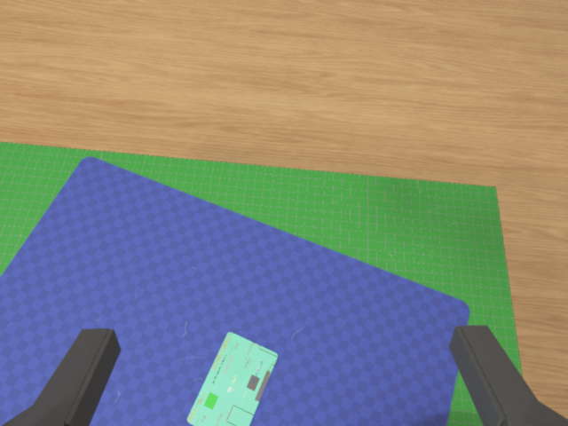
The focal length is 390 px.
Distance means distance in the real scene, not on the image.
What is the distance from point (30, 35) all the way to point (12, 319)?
1313mm

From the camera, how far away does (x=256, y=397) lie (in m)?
0.36

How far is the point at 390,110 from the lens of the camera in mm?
1254

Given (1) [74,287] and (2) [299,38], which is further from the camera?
(2) [299,38]

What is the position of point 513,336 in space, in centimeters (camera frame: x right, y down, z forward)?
(23.3, 12.6, 39.3)

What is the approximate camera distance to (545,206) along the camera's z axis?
114.6 centimetres

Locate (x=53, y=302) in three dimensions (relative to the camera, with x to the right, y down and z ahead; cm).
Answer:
(-23.0, 8.9, 38.7)

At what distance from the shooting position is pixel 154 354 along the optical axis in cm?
37.2

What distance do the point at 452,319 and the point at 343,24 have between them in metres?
1.26

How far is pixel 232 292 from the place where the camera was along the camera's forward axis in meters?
0.40

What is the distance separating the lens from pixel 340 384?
14.52 inches

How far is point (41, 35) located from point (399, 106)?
122.9 centimetres

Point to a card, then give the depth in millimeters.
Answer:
(233, 384), 364 millimeters

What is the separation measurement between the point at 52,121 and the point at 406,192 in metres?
1.16

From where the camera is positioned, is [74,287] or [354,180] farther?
[354,180]

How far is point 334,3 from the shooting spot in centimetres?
142.6

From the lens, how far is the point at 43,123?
3.885ft
